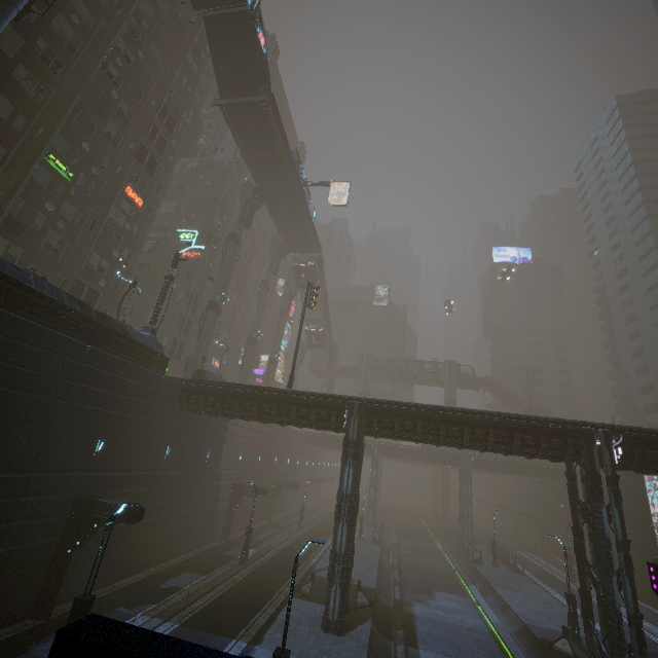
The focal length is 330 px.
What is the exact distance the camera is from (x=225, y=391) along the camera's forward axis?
22.6 meters

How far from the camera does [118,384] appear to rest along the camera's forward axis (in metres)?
18.4

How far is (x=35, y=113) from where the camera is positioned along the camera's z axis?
23.6 metres

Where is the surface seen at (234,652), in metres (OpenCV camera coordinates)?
(-4.11, 14.11, 14.36)

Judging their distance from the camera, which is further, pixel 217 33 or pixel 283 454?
pixel 283 454

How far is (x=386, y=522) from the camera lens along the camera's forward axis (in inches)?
2308

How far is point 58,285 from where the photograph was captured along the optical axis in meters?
25.5

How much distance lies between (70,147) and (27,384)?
20.5m

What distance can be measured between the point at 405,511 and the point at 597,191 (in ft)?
263

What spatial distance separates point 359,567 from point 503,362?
212ft

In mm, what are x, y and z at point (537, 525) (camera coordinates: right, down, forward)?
(32649, 30876, 51594)

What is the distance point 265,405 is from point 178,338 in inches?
836

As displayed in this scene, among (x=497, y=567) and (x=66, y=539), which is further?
(x=497, y=567)

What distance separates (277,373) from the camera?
71.0m

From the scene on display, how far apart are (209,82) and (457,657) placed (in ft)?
201

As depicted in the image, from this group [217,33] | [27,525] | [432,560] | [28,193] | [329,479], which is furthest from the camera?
[329,479]

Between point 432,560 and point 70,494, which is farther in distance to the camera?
point 432,560

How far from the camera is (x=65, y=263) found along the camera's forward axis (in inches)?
1015

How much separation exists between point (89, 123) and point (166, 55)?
16.3 metres

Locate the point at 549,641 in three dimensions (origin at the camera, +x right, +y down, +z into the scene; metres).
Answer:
(13.46, 19.04, 20.08)

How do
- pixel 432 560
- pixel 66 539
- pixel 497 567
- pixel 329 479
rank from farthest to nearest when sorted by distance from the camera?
pixel 329 479
pixel 432 560
pixel 497 567
pixel 66 539

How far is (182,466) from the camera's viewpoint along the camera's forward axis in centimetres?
2483

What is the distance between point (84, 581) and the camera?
1733 cm
